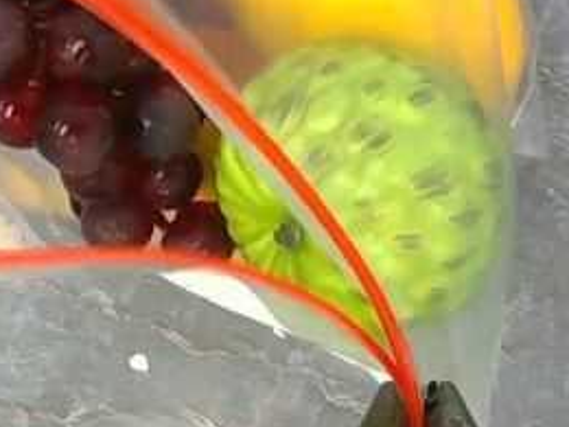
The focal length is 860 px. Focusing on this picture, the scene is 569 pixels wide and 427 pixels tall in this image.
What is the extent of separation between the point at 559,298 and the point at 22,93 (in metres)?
0.22

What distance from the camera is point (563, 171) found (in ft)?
1.13

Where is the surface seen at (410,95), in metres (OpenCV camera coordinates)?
(0.029, -0.027, 0.196)

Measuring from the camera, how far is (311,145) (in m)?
0.19

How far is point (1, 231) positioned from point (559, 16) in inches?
9.06

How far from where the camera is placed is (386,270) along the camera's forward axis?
0.19 metres

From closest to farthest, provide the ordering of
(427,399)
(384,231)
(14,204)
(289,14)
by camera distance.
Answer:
(427,399) → (384,231) → (289,14) → (14,204)

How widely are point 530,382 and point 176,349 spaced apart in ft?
0.48

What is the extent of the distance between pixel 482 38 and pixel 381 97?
7.3cm

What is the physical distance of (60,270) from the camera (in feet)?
1.11

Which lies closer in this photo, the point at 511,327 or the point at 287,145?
the point at 287,145

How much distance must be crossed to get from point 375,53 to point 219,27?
5.3 cm

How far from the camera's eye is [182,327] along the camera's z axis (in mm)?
343

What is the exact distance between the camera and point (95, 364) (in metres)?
0.34

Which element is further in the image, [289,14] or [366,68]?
[289,14]

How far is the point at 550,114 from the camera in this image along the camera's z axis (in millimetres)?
343

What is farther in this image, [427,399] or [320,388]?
[320,388]

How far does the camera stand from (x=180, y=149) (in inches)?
9.29

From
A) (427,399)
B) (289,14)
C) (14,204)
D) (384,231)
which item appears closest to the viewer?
(427,399)

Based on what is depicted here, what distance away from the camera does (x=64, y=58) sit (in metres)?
0.23

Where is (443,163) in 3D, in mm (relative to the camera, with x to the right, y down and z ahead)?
(36, -11, 193)

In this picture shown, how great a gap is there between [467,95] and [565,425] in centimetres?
20.2

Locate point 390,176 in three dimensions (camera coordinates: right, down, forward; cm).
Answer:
(2.4, -0.8, 18.9)
